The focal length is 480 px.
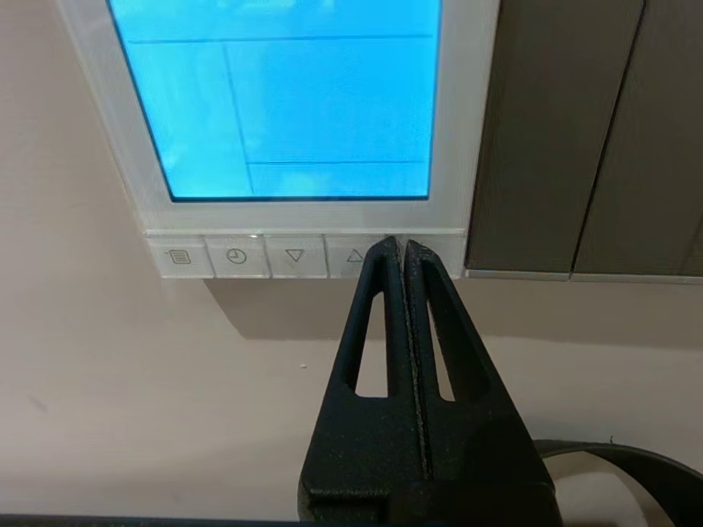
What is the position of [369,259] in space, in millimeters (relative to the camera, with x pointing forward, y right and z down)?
(121, 5, -1)

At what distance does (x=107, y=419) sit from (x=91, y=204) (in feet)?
0.40

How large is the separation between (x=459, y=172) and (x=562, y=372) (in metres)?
0.11

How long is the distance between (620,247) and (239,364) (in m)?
0.14

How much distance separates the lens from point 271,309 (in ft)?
0.55

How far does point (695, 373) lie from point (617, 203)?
0.11 m

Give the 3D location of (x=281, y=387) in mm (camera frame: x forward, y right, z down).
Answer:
(197, -29, 52)

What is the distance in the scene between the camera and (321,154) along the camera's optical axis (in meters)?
0.11

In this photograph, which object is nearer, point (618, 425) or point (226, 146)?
point (226, 146)

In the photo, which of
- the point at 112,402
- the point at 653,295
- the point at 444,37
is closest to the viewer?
the point at 444,37

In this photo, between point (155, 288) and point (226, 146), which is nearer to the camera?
point (226, 146)

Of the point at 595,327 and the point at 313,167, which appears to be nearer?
the point at 313,167

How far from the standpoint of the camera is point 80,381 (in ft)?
0.66

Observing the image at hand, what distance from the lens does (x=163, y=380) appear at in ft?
0.65

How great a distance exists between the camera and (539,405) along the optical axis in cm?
19.6

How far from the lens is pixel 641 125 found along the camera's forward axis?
10.5 cm

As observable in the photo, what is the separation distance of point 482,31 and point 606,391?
0.16 m

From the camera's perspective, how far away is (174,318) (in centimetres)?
17.4

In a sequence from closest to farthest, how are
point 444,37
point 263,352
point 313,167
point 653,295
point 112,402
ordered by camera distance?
point 444,37, point 313,167, point 653,295, point 263,352, point 112,402

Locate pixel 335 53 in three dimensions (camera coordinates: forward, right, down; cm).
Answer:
(9.8, -0.3, -4.3)

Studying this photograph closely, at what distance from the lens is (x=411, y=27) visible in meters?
0.09

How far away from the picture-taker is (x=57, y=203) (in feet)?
0.48

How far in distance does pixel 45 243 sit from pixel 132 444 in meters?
0.12
